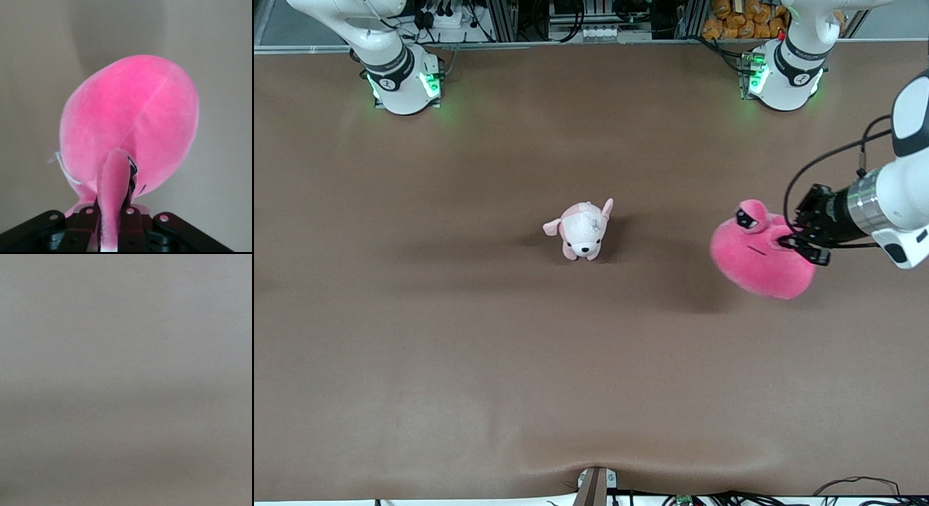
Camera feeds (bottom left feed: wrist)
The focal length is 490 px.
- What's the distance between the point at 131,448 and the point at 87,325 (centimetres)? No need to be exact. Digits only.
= 17
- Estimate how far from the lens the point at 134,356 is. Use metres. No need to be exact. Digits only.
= 0.64
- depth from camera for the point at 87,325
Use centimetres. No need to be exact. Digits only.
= 65
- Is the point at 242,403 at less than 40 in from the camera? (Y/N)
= Y.
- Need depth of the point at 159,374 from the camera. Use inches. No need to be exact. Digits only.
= 25
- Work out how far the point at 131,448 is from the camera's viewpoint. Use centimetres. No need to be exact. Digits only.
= 65
